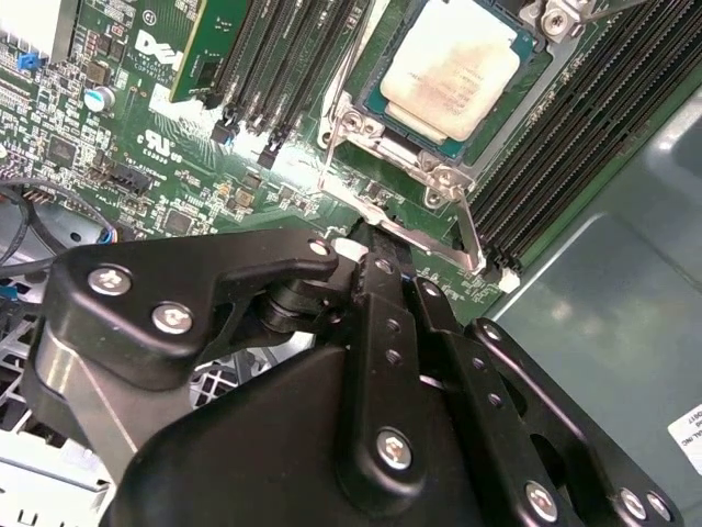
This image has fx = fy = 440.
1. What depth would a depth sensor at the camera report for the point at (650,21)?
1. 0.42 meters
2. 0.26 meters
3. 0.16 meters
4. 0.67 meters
3.
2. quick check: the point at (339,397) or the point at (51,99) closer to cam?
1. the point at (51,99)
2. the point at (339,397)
2.
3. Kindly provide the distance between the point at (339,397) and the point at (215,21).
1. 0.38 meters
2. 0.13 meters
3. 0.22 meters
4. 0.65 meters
2.
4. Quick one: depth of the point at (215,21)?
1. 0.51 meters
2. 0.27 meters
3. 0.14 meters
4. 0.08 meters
3.
